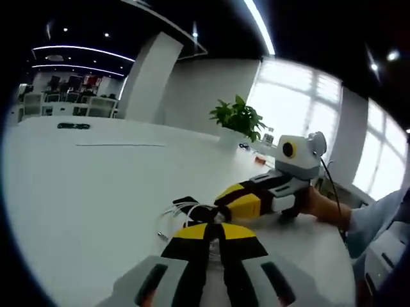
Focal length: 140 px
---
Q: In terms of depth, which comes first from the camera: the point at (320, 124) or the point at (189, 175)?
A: the point at (189, 175)
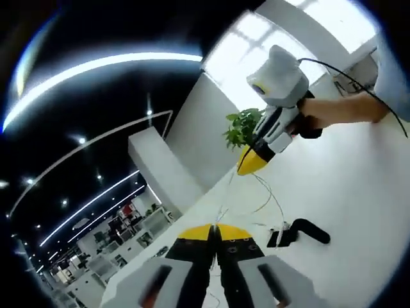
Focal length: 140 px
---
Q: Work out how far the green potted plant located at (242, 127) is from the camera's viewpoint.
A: about 0.80m
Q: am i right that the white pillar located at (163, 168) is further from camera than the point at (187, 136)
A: no
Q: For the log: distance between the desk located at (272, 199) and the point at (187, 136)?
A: about 3.28m
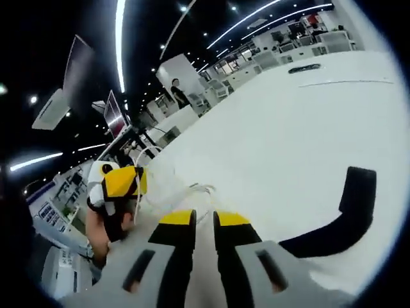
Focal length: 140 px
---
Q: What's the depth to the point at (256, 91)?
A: about 0.43m
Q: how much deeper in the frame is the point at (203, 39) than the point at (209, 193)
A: about 3.60m
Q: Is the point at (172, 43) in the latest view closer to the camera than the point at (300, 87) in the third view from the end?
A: no
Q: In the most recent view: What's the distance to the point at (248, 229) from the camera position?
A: about 0.08m
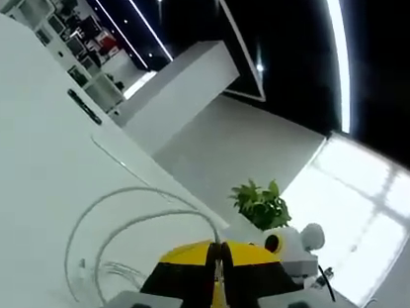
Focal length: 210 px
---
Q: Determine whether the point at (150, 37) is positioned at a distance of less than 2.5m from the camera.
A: no
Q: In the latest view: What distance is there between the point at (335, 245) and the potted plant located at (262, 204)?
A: about 1.53m
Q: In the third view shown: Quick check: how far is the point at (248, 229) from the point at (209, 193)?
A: about 0.09m
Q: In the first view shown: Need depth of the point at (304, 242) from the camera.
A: about 0.15m
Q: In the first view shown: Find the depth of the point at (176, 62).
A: about 2.90m
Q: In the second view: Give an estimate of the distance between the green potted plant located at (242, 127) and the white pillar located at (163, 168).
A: about 2.28m
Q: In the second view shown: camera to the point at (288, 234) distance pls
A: about 0.17m
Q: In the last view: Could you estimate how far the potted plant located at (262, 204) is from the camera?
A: about 0.93m
